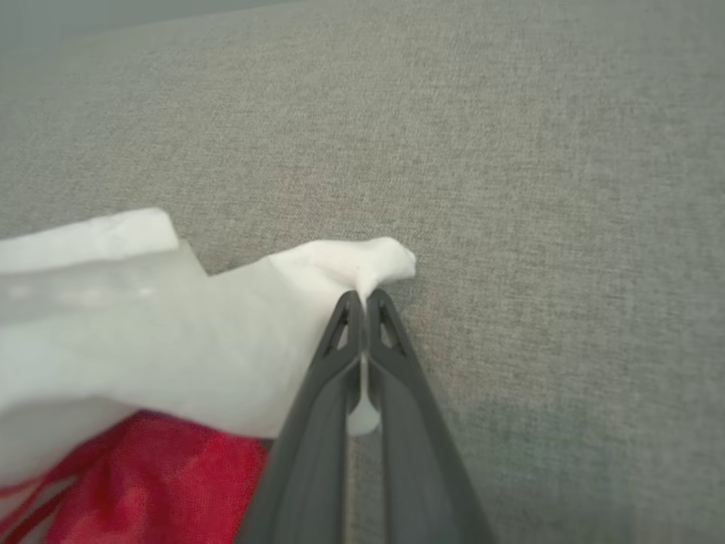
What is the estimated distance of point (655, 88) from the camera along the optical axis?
127 mm

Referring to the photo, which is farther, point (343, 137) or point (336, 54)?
point (336, 54)

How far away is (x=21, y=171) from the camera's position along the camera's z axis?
0.189 m

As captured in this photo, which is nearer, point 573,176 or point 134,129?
point 573,176

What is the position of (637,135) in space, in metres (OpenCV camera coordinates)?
(0.090, -0.045, 0.121)

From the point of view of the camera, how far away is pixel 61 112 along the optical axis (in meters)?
0.206

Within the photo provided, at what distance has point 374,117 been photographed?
147mm

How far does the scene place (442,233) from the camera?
120mm

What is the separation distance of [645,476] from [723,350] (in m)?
0.038

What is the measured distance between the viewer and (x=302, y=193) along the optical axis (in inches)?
5.44

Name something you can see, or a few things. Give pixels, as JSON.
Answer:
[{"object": "white cloth", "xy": [94, 333]}]

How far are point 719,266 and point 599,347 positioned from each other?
0.041m

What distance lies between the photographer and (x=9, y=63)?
10.55 inches

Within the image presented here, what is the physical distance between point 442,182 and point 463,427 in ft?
0.253

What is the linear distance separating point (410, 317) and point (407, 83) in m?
0.100

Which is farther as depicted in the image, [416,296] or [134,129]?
[134,129]

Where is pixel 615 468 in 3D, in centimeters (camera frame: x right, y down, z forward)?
(6.0, 4.7, 8.8)

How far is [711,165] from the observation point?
0.112 metres
